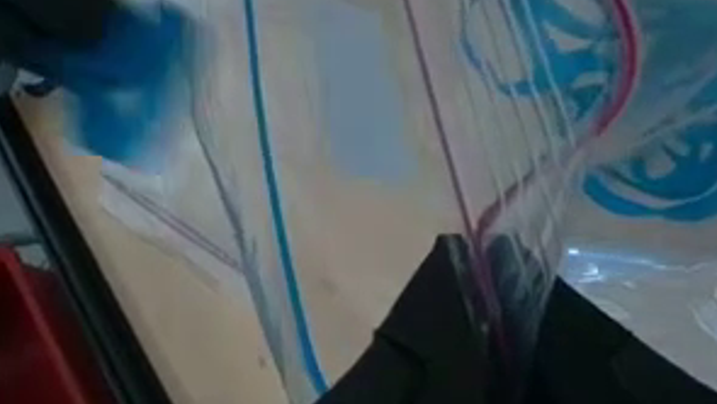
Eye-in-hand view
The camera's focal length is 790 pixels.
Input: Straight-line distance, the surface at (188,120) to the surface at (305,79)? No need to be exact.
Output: 0.10 metres
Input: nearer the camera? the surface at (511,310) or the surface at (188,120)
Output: the surface at (511,310)
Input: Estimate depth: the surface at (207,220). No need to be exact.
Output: 0.49 metres
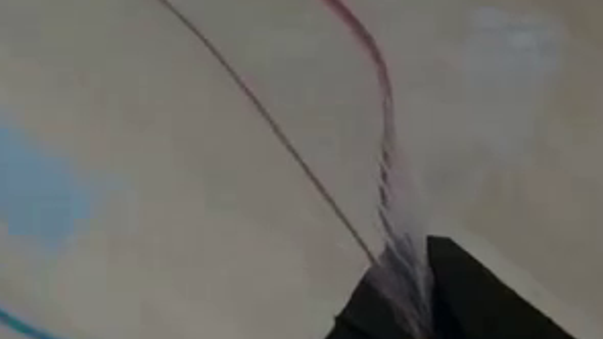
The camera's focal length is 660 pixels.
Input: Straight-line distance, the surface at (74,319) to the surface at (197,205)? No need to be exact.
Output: 0.10 metres
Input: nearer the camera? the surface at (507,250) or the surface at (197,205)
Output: the surface at (507,250)
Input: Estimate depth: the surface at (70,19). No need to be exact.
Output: 0.26 metres
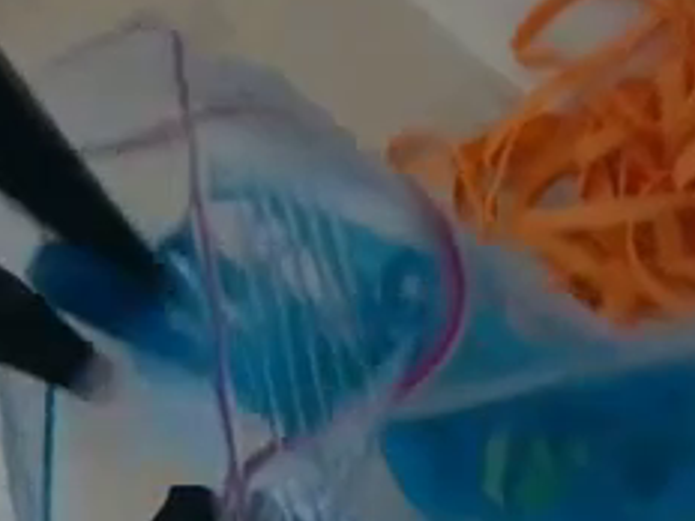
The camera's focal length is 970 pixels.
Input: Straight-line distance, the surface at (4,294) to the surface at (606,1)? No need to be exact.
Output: 0.25 metres
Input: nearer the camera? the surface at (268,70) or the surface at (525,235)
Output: the surface at (525,235)
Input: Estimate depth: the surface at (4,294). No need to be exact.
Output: 0.12 metres
